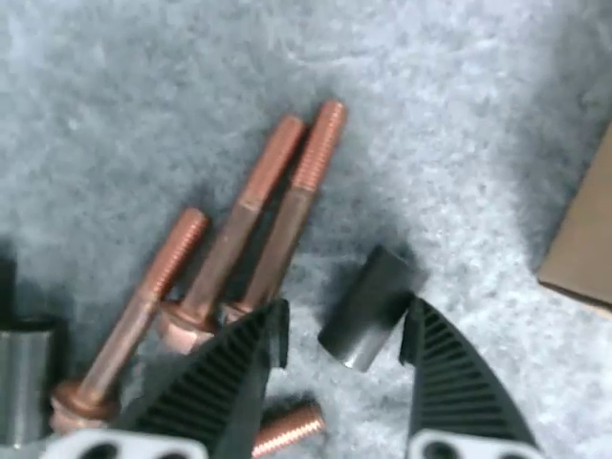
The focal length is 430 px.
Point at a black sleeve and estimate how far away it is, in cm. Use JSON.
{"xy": [372, 299], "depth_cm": 12.5}
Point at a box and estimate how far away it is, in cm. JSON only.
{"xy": [585, 240], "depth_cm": 12.4}
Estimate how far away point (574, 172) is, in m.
0.133
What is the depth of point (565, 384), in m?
0.138
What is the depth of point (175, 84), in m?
0.133
